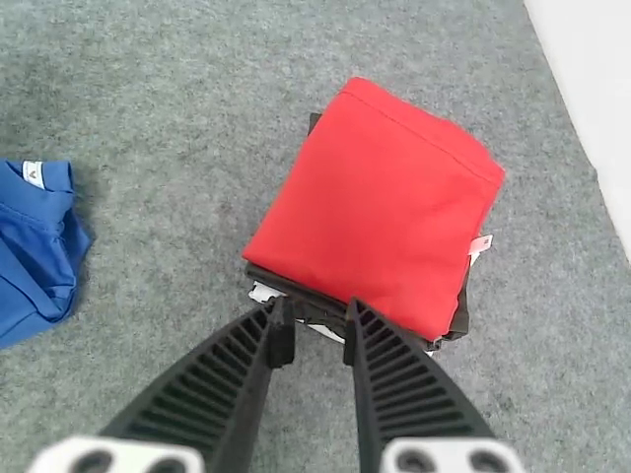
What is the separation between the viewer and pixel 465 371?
1.136ft

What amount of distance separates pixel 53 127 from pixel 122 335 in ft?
0.516

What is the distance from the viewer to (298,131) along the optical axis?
373 mm

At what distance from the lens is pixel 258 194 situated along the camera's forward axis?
0.345 m

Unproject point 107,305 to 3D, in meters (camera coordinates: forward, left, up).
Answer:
(0.291, 0.133, -0.048)

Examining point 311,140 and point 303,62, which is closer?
point 311,140

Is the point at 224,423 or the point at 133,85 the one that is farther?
the point at 133,85

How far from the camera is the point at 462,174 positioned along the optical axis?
0.334m

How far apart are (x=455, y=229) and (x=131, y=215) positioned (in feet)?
0.749

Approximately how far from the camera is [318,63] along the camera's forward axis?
402mm

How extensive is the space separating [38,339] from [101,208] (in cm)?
9.2

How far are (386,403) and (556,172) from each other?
1.393ft

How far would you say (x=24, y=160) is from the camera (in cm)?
30.7

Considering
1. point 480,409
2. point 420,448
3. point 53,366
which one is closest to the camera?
point 420,448

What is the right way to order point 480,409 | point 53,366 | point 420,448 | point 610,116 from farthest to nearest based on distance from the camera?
point 610,116, point 480,409, point 53,366, point 420,448

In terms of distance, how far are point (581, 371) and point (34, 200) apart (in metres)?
0.432

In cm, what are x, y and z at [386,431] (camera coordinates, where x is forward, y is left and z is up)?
(8.2, -1.4, -3.7)

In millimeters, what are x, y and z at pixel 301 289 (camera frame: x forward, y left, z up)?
(299, 7, -38)

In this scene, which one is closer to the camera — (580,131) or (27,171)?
(27,171)

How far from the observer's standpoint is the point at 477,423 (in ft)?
0.273

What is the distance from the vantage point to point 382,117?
0.331 meters

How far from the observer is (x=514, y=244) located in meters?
0.397

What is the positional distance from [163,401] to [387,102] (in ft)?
0.965
